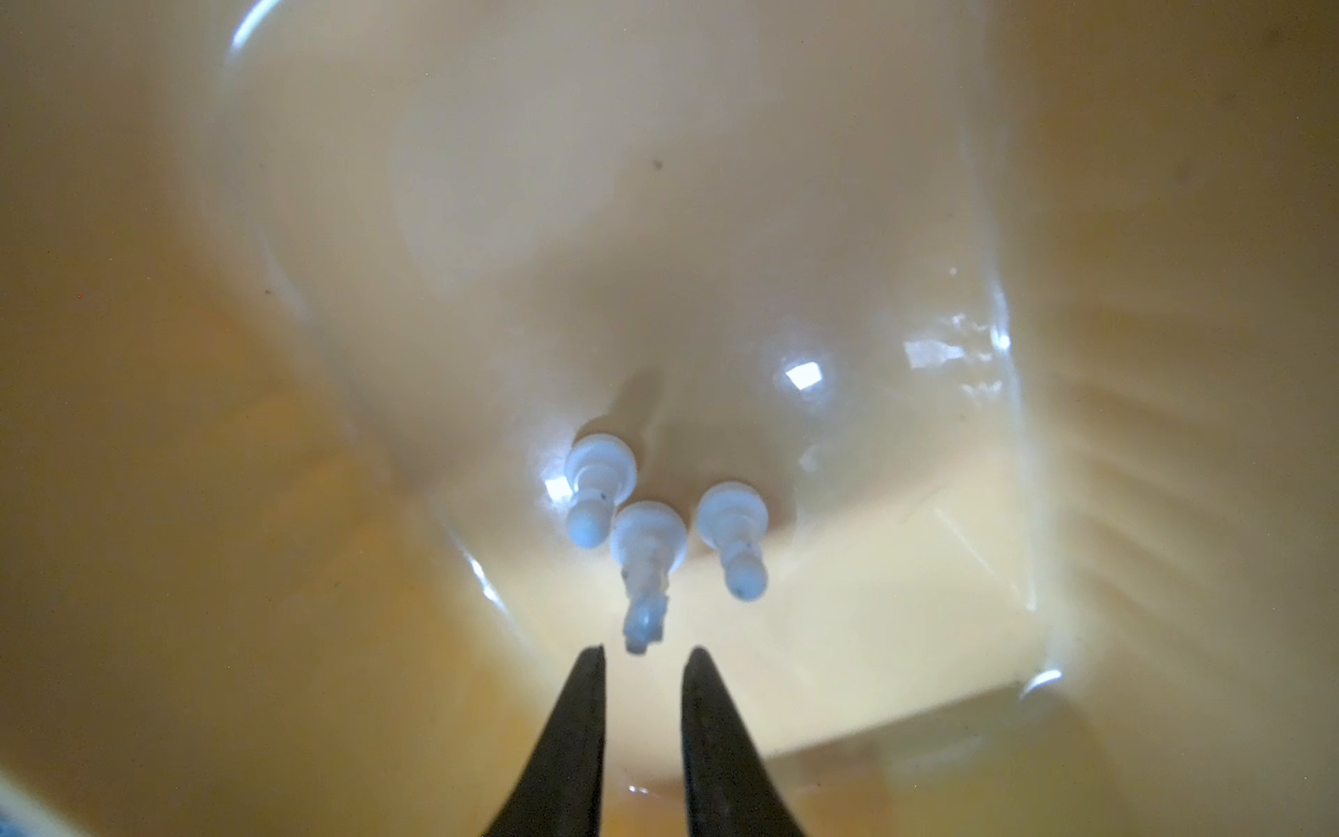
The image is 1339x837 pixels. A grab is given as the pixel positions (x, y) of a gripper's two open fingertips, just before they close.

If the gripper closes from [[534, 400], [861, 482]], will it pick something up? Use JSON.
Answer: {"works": false, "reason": "slips"}

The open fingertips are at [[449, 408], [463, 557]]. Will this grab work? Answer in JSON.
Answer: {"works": false, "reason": "misses"}

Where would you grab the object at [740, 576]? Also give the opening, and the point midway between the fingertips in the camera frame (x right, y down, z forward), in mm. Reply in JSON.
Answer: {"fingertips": [[513, 469], [822, 545]], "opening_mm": 71, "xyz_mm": [5, 21, 103]}

